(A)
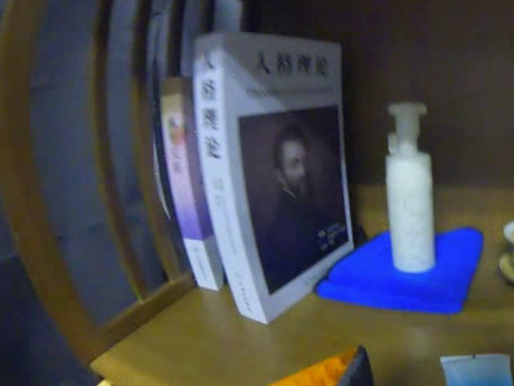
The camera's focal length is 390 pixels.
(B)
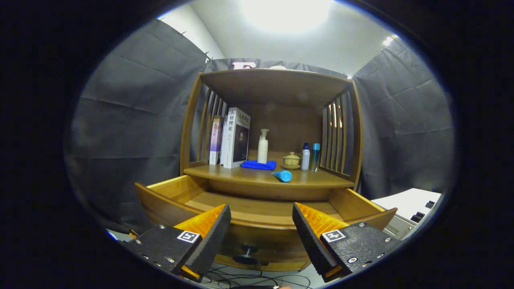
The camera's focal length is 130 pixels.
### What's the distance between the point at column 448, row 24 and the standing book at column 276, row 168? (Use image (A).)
approx. 272 mm

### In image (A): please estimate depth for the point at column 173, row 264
approx. 412 mm

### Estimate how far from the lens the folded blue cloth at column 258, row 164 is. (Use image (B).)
approx. 548 mm

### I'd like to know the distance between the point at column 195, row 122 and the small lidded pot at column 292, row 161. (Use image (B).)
approx. 895 mm

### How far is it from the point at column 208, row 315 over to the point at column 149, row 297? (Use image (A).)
approx. 67 mm

